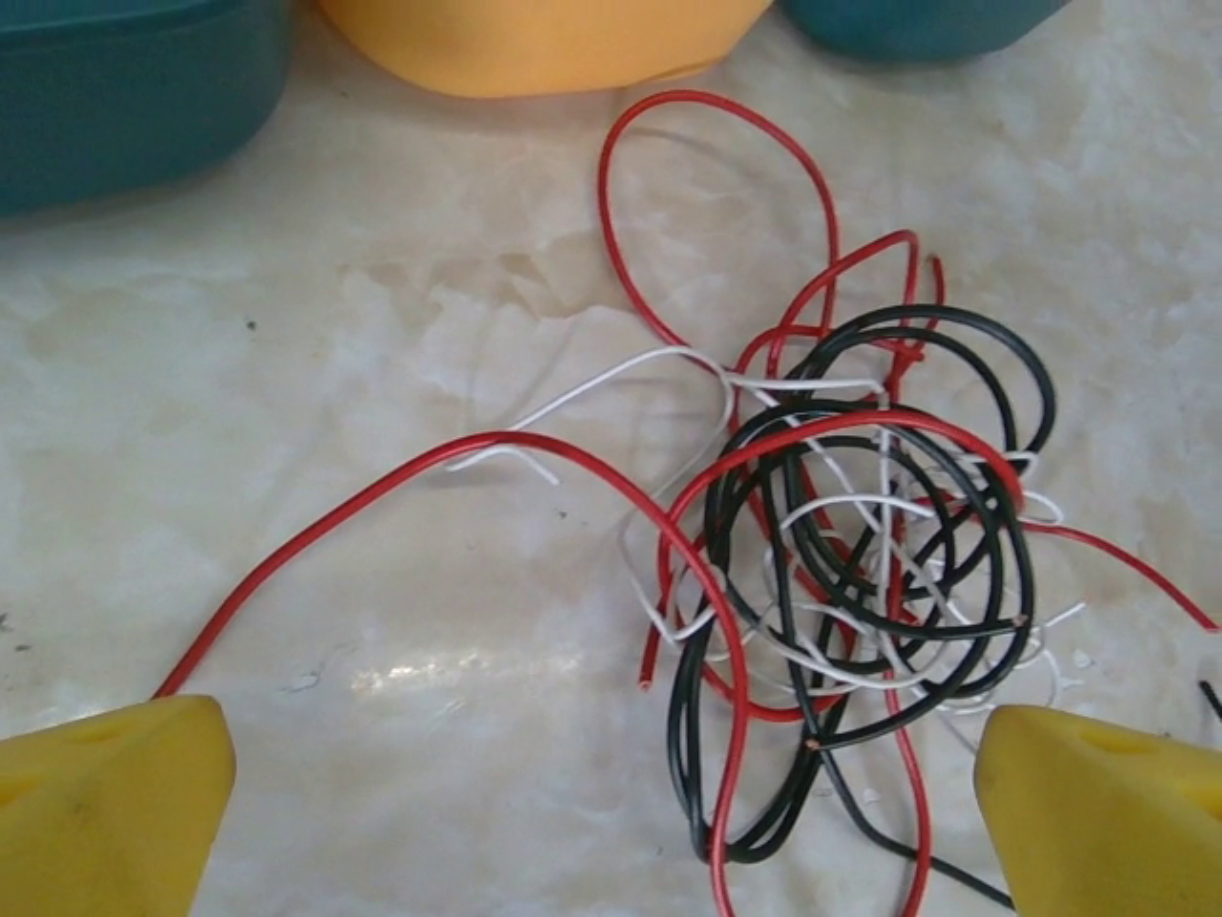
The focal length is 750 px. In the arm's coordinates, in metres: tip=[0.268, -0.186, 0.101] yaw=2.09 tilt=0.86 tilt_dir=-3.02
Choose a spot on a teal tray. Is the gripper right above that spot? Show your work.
Teal tray: pixel (125, 94)
Spot straight below the gripper: (446, 727)
Offset right in the image ≈ -0.077 m
Offset up in the image ≈ 0.107 m
Image right, in the arm's axes = (cos(yaw), sin(yaw)) = (cos(2.09), sin(2.09)) = (-0.496, 0.868)
Image up, in the arm's axes = (-sin(yaw), cos(yaw)) = (-0.868, -0.496)
Move = offset right * image right + offset up * image up = -0.077 * (-0.496, 0.868) + 0.107 * (-0.868, -0.496) = (-0.055, -0.120) m
New position = tip + move = (0.268, -0.186) + (-0.055, -0.120) = (0.213, -0.306) m
Length of the move = sqrt((-0.055)^2 + (-0.120)^2) = 0.132 m
Lined up (within 0.02 m)? 0.132 >= 0.02, so no
